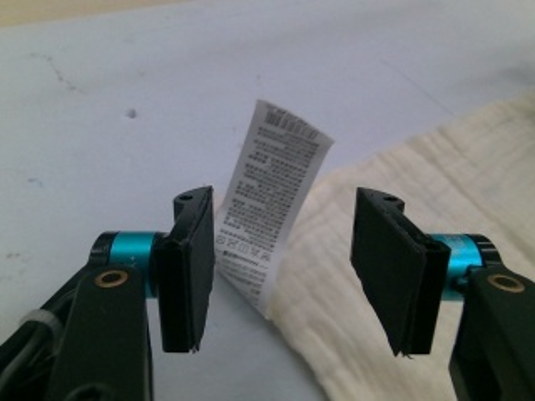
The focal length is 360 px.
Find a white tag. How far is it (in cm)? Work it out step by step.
Pixel: (285, 149)
Edges: (232, 280), (296, 117)
Apparent size = sqrt((296 - 232)**2 + (280 - 117)**2) = 175 px
True size ~ 6.9 cm
Distance from the camera = focal length * true size / apparent size = 360 * 6.9 / 175 = 14.2 cm
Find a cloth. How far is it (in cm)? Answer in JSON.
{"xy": [495, 177], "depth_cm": 22.1}
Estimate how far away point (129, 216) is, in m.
0.156
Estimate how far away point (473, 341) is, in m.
0.068
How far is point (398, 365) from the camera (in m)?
0.143
